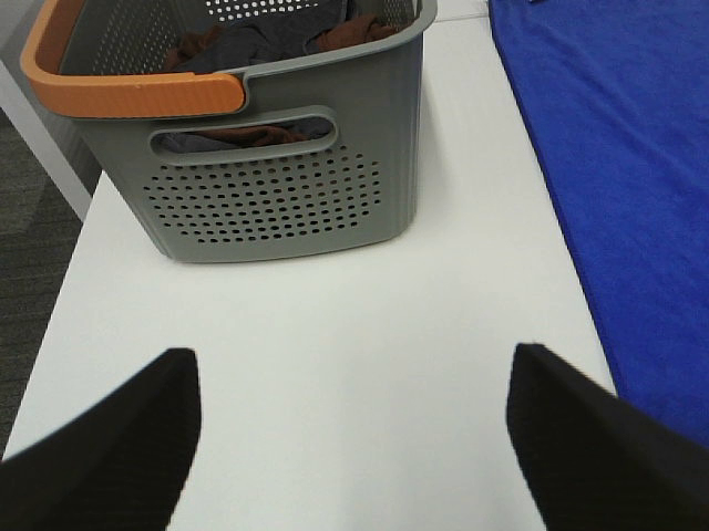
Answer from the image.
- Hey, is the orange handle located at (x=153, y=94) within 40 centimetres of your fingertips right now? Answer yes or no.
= Yes
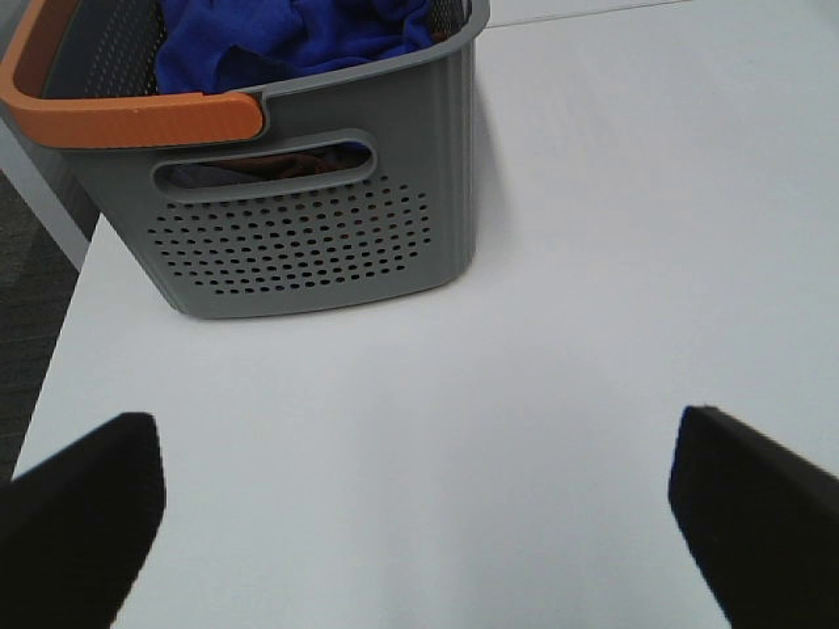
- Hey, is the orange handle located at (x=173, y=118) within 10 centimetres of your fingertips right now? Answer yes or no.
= No
